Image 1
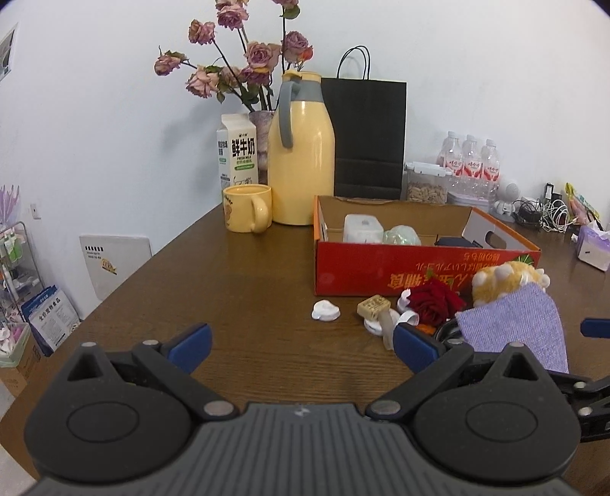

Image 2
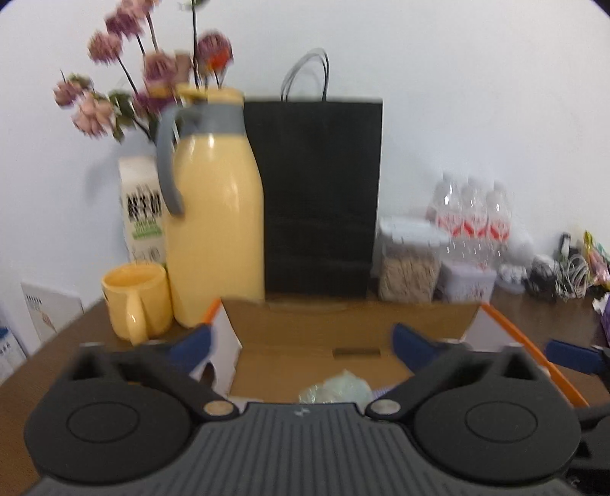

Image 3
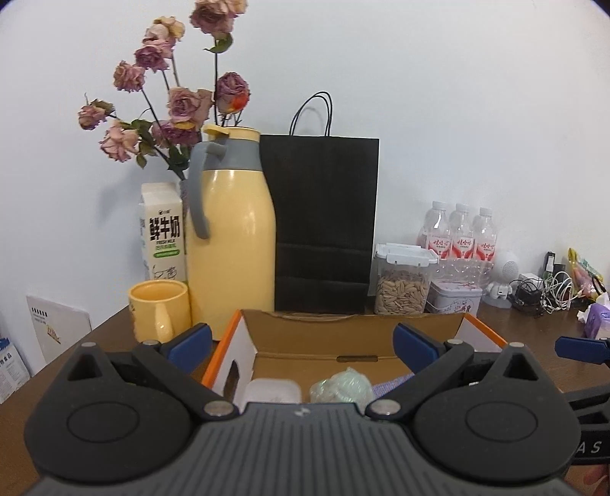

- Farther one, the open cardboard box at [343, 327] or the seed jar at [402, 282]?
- The seed jar.
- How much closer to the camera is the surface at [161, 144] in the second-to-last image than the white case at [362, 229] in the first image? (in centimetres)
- 6.7 cm.
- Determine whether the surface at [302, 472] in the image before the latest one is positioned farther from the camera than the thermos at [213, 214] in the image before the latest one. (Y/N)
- N.
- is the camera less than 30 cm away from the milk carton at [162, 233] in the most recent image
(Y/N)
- N.
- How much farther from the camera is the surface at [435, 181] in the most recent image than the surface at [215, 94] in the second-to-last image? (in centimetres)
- 28.8 cm.
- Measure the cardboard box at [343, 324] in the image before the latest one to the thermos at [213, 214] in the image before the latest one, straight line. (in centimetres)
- 19.6 cm.
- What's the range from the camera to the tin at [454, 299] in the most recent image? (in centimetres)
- 49.8 cm.
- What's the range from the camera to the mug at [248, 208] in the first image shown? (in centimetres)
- 51.3 cm.
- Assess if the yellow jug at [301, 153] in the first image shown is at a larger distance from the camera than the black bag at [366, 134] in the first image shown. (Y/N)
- N.
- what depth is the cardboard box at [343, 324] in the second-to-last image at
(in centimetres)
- 31.7 cm.
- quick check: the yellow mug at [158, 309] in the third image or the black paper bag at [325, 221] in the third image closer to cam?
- The yellow mug.
